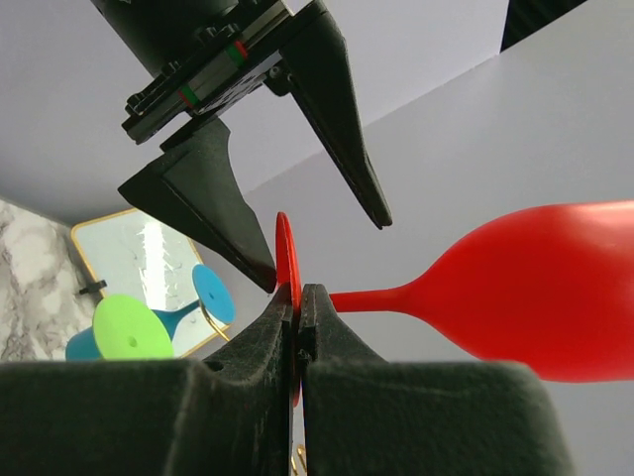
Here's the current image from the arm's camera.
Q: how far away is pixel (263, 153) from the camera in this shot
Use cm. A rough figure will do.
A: 82 centimeters
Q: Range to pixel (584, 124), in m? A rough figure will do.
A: 0.75 meters
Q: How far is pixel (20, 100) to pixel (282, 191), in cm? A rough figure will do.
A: 50 centimeters
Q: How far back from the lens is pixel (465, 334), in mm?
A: 155 millimeters
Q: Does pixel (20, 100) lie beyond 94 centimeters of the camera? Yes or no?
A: No
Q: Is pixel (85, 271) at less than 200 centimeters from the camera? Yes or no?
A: Yes
